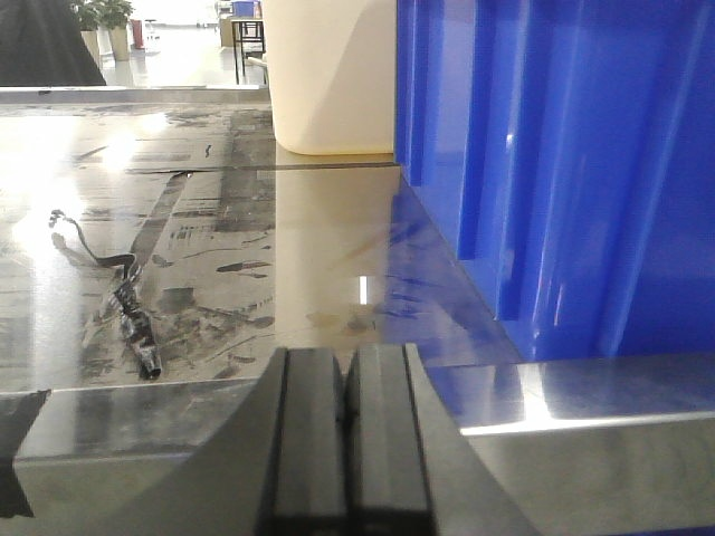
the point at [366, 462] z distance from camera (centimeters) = 7.8
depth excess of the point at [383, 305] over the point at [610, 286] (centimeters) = 8.1
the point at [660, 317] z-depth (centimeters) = 21.8
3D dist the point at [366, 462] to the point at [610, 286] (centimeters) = 17.3
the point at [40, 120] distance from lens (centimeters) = 75.3
